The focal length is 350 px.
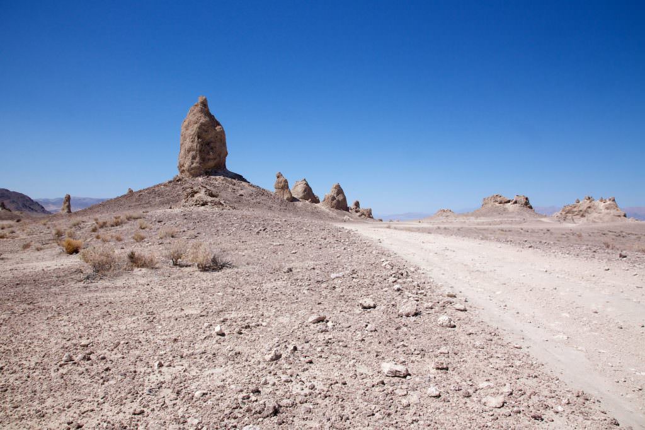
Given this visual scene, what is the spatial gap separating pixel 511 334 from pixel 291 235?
1030 centimetres

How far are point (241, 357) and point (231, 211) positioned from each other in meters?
16.2

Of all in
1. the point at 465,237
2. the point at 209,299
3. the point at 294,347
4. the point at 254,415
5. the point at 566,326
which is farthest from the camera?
the point at 465,237

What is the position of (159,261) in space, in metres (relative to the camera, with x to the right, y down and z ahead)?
(-4.48, 1.29, 9.52)

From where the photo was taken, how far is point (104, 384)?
3707 millimetres

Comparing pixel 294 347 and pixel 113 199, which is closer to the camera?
pixel 294 347

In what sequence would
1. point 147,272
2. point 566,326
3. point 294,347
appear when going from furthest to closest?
point 147,272
point 566,326
point 294,347

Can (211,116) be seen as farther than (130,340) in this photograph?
Yes

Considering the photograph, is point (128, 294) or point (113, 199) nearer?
point (128, 294)

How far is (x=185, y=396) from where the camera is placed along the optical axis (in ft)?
11.3

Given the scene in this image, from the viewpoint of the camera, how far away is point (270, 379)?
3688 millimetres

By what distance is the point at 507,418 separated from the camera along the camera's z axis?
3.03m

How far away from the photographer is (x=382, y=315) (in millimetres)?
5445

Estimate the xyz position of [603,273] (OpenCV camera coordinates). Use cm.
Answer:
(690, 143, 852)

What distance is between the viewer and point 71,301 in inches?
248

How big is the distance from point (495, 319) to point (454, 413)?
8.76ft

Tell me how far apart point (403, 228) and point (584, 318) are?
21.3 m

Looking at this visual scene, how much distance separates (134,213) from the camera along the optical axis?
19.6 metres

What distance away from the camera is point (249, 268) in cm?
872

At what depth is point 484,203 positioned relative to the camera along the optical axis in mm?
52875

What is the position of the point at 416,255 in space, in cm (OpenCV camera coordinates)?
(301, 131, 1117)

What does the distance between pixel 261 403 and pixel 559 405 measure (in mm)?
2758

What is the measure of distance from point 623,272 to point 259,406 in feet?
32.1
